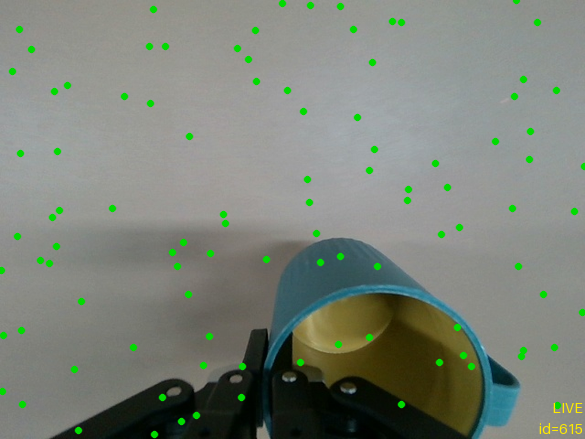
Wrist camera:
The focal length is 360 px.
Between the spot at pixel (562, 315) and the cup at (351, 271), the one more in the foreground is the cup at (351, 271).
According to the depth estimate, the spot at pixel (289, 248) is 11.3 inches from the camera.
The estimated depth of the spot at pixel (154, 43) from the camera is 10.5 inches.
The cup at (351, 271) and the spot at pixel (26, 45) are 11.8 inches apart.
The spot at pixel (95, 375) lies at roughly 11.6 inches from the camera.
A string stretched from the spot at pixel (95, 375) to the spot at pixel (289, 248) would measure 7.7 inches.
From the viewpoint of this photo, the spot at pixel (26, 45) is 10.5 inches away.
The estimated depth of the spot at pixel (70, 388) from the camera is 11.6 inches.
